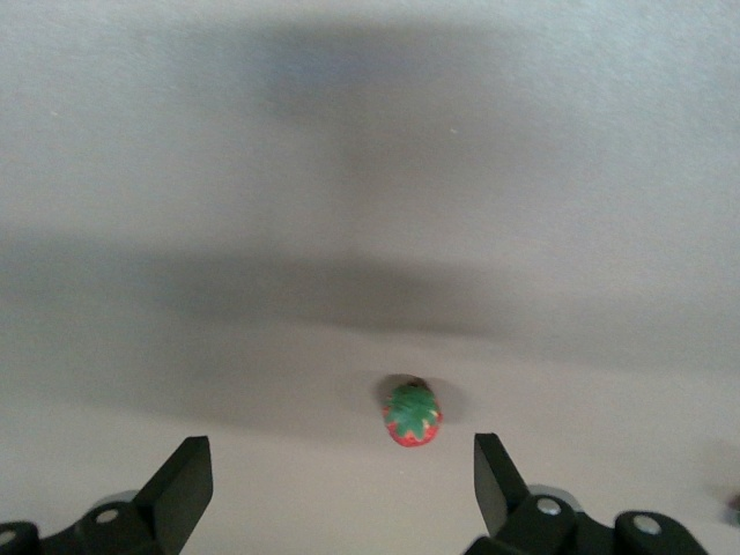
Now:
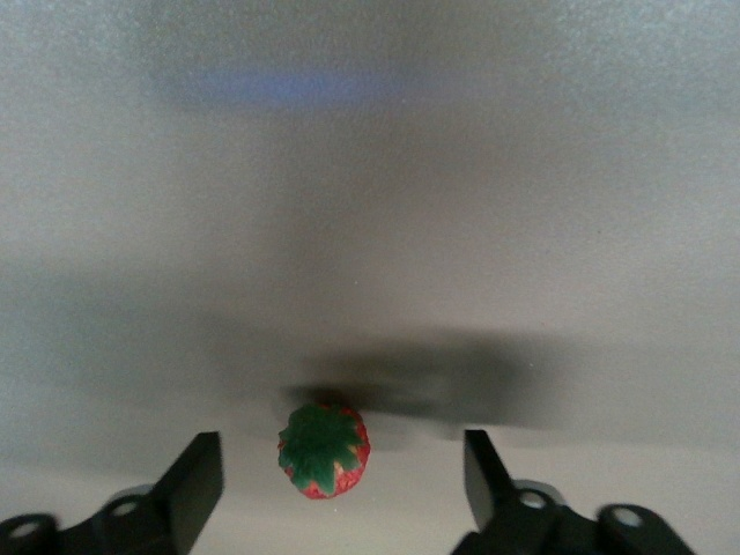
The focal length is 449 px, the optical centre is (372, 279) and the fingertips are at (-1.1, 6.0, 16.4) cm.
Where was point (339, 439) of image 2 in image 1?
[425, 406]
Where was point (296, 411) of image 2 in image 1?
[397, 387]
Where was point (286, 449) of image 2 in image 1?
[393, 408]
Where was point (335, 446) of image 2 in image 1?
[423, 410]
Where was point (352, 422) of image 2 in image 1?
[432, 396]
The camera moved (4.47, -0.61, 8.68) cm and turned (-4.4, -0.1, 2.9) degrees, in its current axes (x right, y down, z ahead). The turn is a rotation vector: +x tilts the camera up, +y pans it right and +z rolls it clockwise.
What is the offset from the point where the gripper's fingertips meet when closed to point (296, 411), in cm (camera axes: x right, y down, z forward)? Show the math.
Same point in image 1: (397, 387)
Lens distortion: small
Corrected for the turn = (397, 387) rotated by (4.4, 0.1, -2.9) degrees = (402, 350)
Disparity in x = 402 - 296 = 106 px
Pixels from centre = 402 - 372 = 30 px
Depth = (focal length * move right - pixels from centre * move ahead) / disparity = (449 * 4.47 - 30 * 8.68) / 106 = (2007.03 - 260.4) / 106 = 1746.63 / 106 = 16.5 cm
Right of the camera = (x - centre x) * depth / focal length = (296 - 372) * 16.5 / 449 = -2.8 cm
Down from the camera = (y - centre y) * depth / focal length = (411 - 279) * 16.5 / 449 = 4.9 cm
From the fingertips = (right, down, depth) - fingertips = (-2.8, 4.9, 16.5) - (-1.1, 6.0, 16.4) = (-1.7, -1.1, 0.1) cm
Would closing now pinch that exact spot? maybe
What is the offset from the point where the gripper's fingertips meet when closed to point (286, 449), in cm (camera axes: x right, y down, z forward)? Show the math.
Same point in image 1: (393, 408)
Lens distortion: small
Corrected for the turn = (393, 408) rotated by (4.4, 0.1, -2.9) degrees = (399, 370)
Disparity in x = 399 - 286 = 113 px
Pixels from centre = 399 - 372 = 27 px
Depth = (focal length * move right - pixels from centre * move ahead) / disparity = (449 * 4.47 - 27 * 8.68) / 113 = (2007.03 - 234.36) / 113 = 1772.67 / 113 = 15.7 cm
Right of the camera = (x - centre x) * depth / focal length = (286 - 372) * 15.7 / 449 = -3.0 cm
Down from the camera = (y - centre y) * depth / focal length = (449 - 279) * 15.7 / 449 = 5.9 cm
From the fingertips = (right, down, depth) - fingertips = (-3.0, 5.9, 15.7) - (-1.1, 6.0, 16.4) = (-1.9, -0.1, -0.7) cm
Would closing now pinch that exact spot? yes
